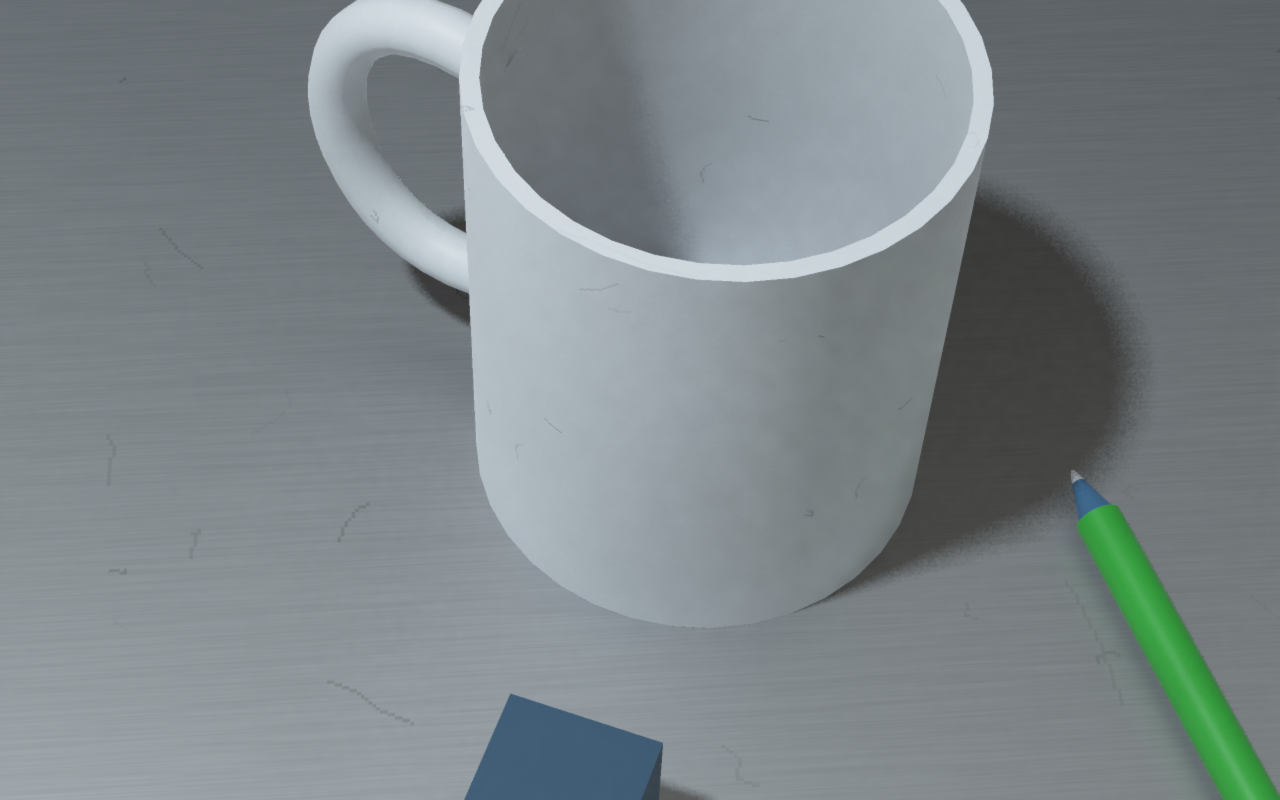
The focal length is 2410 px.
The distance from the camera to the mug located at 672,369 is 36 centimeters.
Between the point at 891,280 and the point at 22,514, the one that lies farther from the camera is the point at 22,514.
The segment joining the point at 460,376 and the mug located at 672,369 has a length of 10 centimeters.
